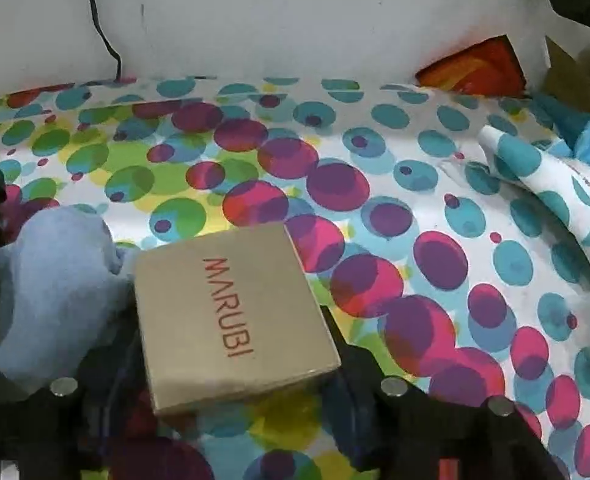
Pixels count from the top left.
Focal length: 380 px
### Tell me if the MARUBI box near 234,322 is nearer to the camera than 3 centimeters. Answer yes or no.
no

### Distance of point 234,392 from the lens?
7.6 centimeters

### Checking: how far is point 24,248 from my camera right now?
8.8 centimeters

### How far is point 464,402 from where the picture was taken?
11.8 centimeters

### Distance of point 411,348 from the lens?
13.0 centimeters

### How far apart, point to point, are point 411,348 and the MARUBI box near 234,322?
7.5 centimeters

